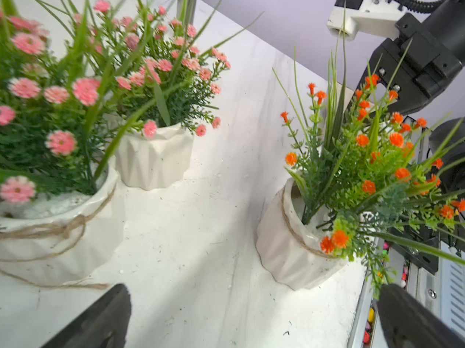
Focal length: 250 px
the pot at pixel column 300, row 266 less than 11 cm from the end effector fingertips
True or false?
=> False
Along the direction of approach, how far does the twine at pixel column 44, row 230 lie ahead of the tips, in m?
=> About 0.055 m, forward only.
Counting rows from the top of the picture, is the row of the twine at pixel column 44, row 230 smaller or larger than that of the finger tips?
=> The row number is smaller for the twine at pixel column 44, row 230.
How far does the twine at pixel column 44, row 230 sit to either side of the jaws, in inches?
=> Approximately 5.2 in left.
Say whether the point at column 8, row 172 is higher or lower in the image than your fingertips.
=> In the image, the point at column 8, row 172 appears higher than the fingertips.
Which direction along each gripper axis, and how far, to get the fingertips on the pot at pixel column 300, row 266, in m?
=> The gripper should go 0.037 m right, 0.096 m down and 0.097 m forward.
